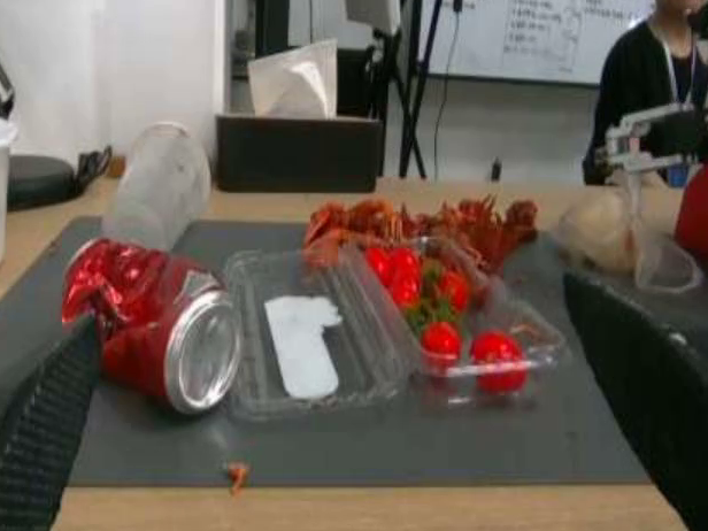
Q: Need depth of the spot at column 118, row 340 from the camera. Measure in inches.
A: 12.5
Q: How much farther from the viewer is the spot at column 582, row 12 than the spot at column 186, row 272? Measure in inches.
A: 96.5
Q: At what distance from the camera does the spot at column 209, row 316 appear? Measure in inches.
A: 11.9
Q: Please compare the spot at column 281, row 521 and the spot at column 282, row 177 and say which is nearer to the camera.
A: spot at column 281, row 521
